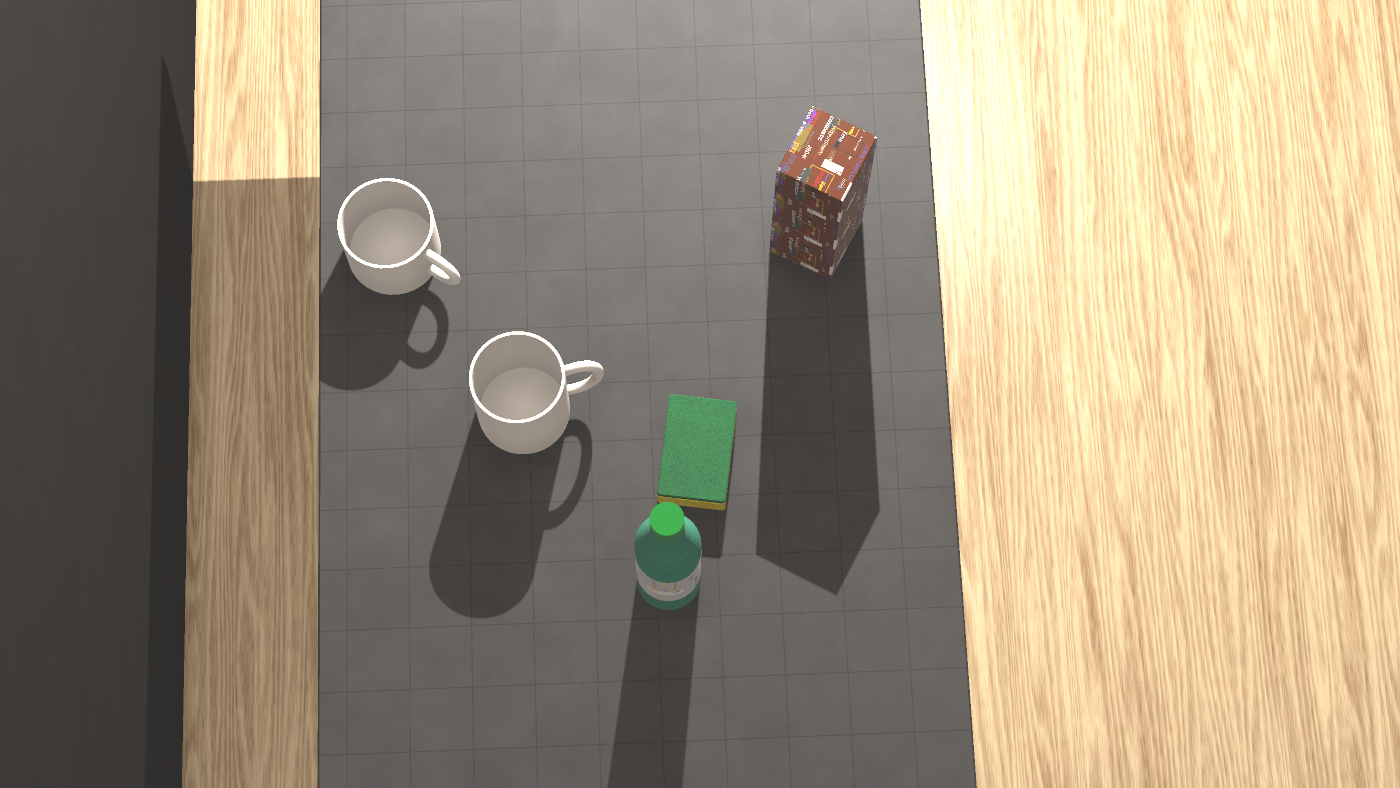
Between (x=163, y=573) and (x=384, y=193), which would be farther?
(x=163, y=573)

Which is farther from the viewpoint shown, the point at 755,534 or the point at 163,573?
the point at 163,573

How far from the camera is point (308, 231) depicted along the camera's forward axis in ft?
10.563

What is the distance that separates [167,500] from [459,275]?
0.698 metres

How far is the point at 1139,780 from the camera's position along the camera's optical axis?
3.023 metres

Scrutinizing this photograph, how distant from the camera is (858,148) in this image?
2.329m

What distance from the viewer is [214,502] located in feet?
10.225

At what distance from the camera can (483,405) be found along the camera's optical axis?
2.472 meters

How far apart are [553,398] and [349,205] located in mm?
269

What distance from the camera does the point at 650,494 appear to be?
245.1cm

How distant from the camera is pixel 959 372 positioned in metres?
3.170

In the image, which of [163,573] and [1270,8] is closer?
[163,573]

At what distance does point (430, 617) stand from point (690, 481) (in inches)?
10.85

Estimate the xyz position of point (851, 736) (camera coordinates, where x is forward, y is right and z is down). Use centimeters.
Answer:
(238.4, 14.0, 31.8)

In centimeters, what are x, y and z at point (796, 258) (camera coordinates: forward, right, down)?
(250.5, 9.4, -13.2)

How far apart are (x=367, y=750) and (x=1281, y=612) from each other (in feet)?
4.032

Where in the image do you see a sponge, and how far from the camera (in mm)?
[697,452], 2430 mm

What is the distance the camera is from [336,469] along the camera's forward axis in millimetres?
2457
